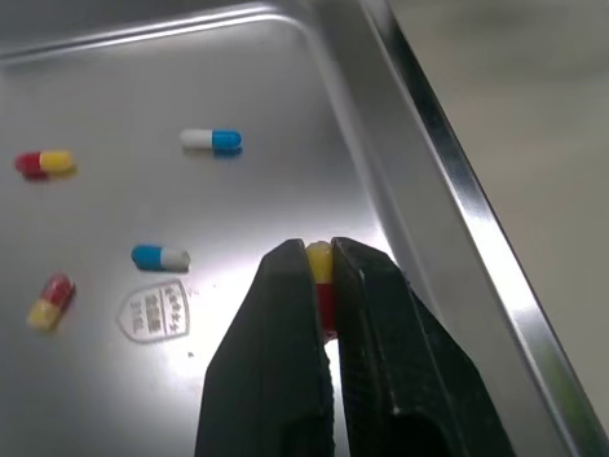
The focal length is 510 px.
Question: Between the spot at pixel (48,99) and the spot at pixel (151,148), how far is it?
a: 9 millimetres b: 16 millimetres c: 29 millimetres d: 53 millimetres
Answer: d

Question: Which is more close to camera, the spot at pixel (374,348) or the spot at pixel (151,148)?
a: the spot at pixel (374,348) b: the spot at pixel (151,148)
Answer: a

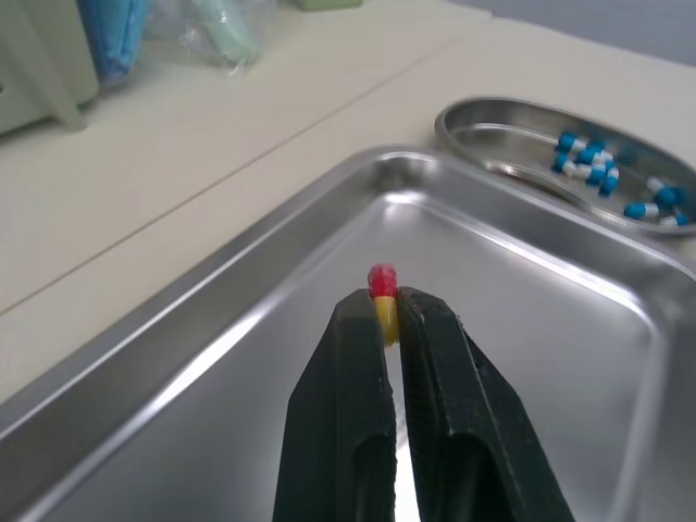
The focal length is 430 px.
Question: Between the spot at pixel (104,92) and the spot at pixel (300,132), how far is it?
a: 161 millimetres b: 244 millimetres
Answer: a

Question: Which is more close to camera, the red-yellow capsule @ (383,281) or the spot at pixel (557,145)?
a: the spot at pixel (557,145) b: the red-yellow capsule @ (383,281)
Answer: b

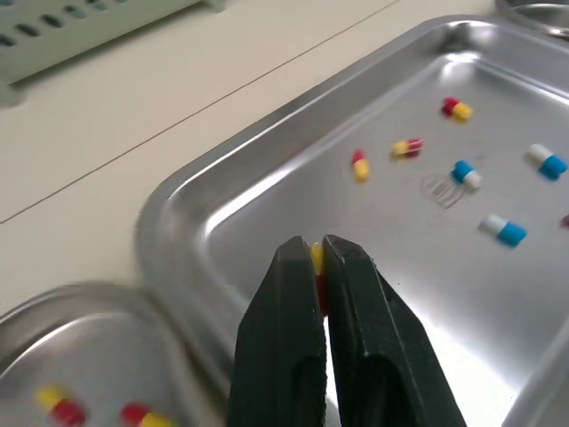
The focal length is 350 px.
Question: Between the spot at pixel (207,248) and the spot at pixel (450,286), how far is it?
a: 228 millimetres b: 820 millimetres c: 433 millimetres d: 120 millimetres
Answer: d

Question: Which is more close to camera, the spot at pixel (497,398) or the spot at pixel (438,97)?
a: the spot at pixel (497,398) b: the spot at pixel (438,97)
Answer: a

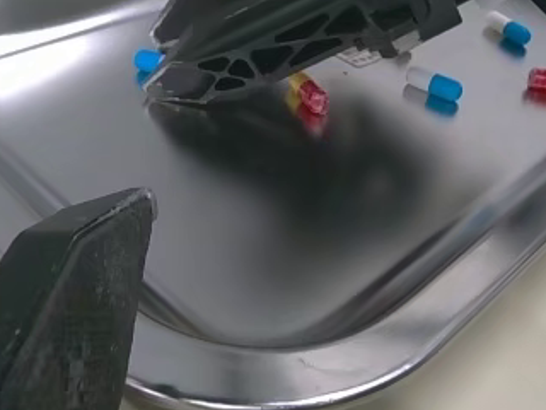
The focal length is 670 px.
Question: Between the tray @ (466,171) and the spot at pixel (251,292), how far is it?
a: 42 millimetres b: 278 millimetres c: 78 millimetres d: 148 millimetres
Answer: c

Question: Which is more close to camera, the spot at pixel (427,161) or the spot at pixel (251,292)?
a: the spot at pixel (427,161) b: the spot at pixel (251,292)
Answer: b

